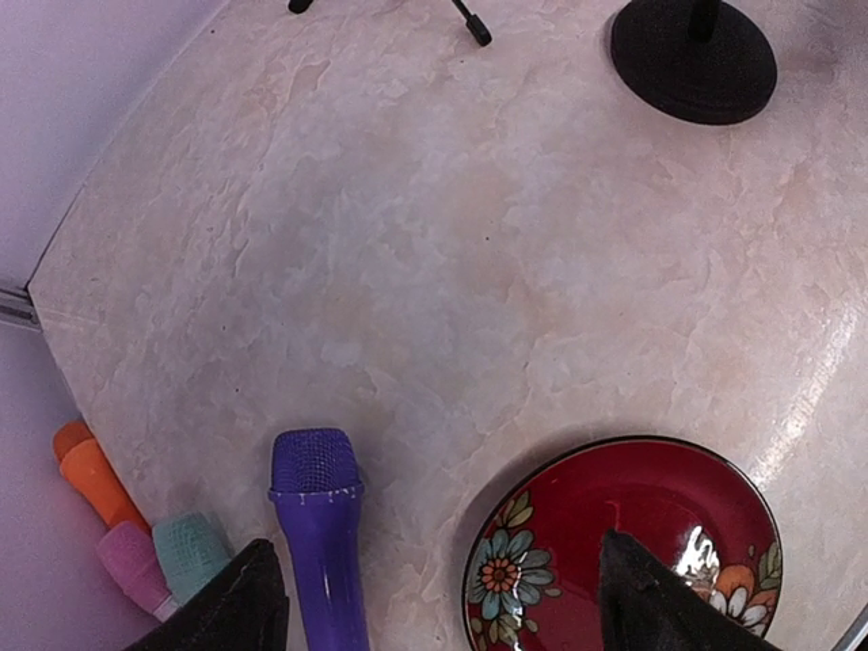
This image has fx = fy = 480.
If the purple microphone at x=318, y=488 slides right in the image, does the sideways gap between it and the dark pole at x=700, y=21 get smaller?
Yes.
Reading the image from right to left, which do you come to first, the dark pole at x=700, y=21 or the purple microphone at x=318, y=488?
The dark pole.
If objects in the photo were listed from top to bottom, which of the dark pole at x=700, y=21 or the purple microphone at x=318, y=488 would come earlier?
The dark pole.
From the viewpoint of someone looking out from the camera, is the red dish at x=667, y=491 on their right or left?
Right.
